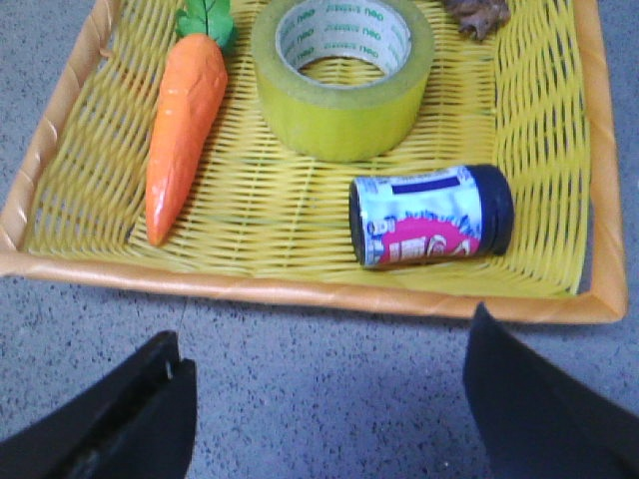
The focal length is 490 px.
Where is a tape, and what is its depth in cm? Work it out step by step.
Location: (329, 122)
Edges: (257, 80), (426, 80)
Apparent span = 426 - 257 = 169 px
Actual span: about 9.9 cm
Depth = focal length * actual span / apparent span = 490 * 9.9 / 169 = 28.7 cm
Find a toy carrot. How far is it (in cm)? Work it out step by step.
Location: (194, 79)
Edges: (157, 114), (210, 127)
Apparent span = sqrt((210 - 157)^2 + (127 - 114)^2) = 55 px
Actual span: about 3.3 cm
Depth = focal length * actual span / apparent span = 490 * 3.3 / 55 = 29.4 cm
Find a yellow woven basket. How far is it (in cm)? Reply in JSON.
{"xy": [517, 102], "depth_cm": 31.1}
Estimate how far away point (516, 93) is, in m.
0.316
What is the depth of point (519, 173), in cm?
28.7
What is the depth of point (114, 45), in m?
0.312
